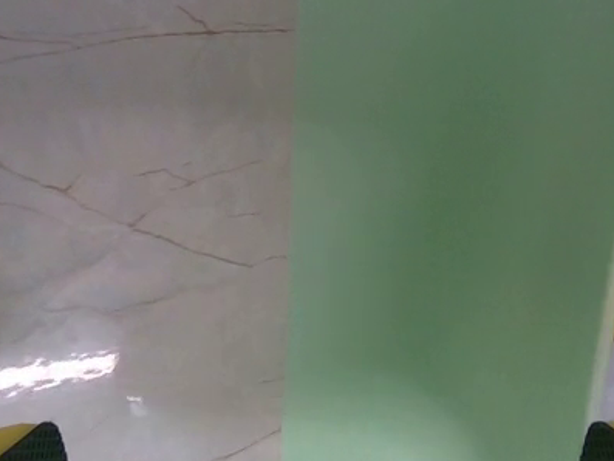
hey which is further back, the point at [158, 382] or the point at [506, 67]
the point at [506, 67]
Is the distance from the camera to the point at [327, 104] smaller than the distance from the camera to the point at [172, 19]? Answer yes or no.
no
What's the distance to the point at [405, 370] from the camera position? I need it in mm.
182 millimetres
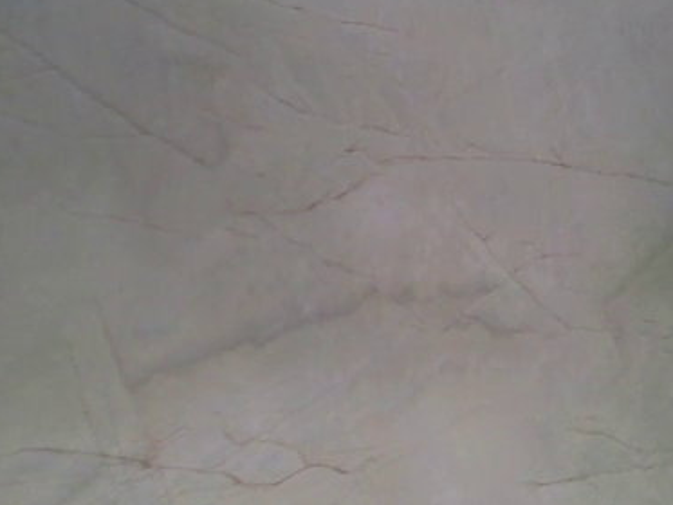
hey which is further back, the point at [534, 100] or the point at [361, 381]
the point at [534, 100]
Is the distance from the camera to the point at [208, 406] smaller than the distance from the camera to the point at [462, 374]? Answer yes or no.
yes
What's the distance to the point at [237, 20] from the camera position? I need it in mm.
166 millimetres
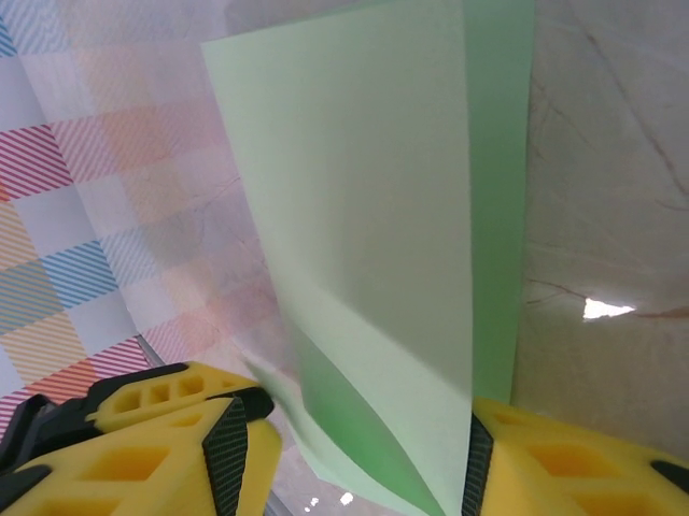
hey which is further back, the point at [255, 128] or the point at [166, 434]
the point at [255, 128]
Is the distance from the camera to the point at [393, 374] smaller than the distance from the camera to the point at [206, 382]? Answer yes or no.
yes
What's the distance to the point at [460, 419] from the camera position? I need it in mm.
85 millimetres
